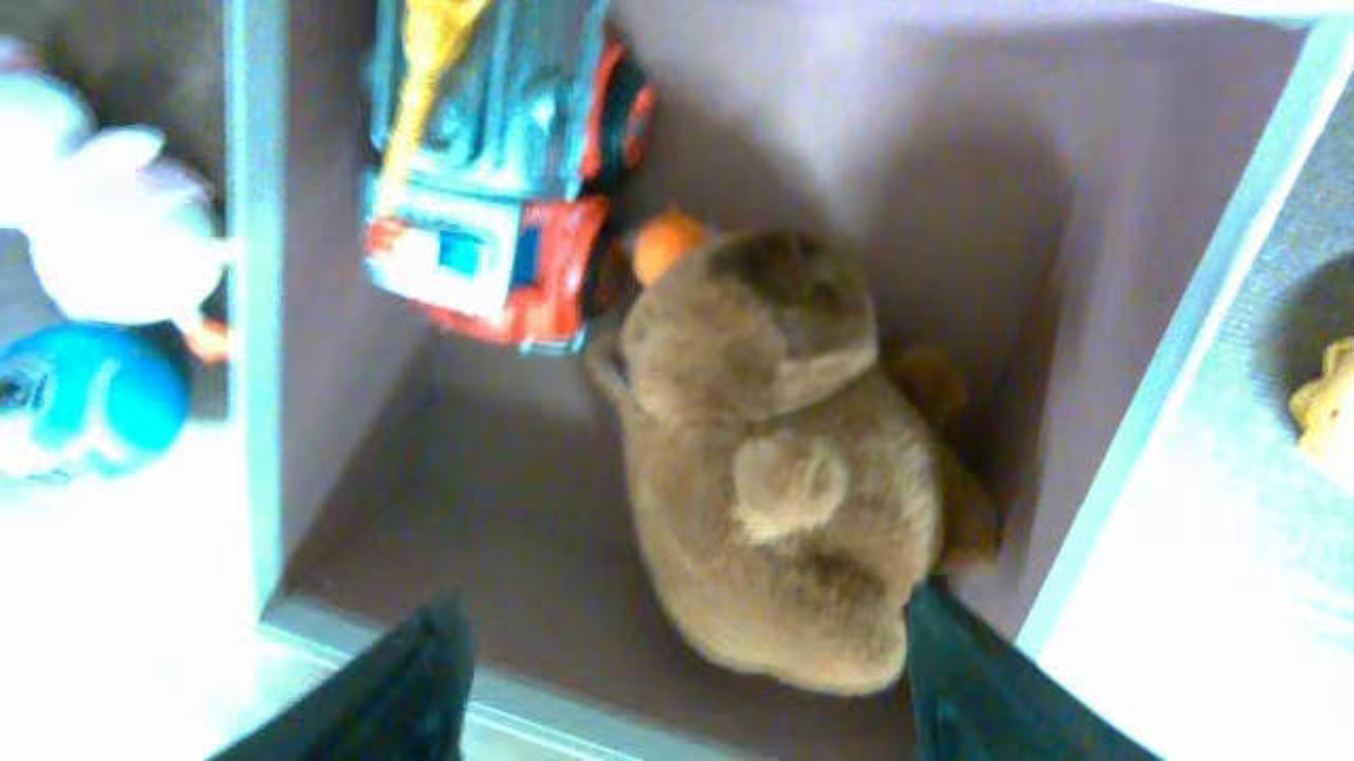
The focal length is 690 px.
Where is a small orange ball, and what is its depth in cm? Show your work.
Position in the image: (669, 235)
Opposite edges: (634, 265), (692, 219)
Size in the image = √((692 - 634)² + (265 - 219)²) = 74 px
Real size ≈ 2.2 cm
Depth = focal length · real size / size in the image = 690 · 2.2 / 74 = 20.5 cm
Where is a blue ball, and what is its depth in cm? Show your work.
Position in the image: (92, 383)
Opposite edges: (95, 326), (95, 470)
Size in the image = 470 - 326 = 144 px
Real size ≈ 5.2 cm
Depth = focal length · real size / size in the image = 690 · 5.2 / 144 = 24.9 cm
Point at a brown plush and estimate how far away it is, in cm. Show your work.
Position in the image: (807, 497)
Opposite edges: (736, 238), (865, 692)
Size in the image = √((865 - 736)² + (692 - 238)²) = 472 px
Real size ≈ 11.1 cm
Depth = focal length · real size / size in the image = 690 · 11.1 / 472 = 16.2 cm
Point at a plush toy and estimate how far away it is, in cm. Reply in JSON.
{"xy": [106, 203], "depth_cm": 22.2}
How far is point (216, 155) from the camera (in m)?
0.251
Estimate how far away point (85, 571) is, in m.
0.332
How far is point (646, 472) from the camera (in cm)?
17.7
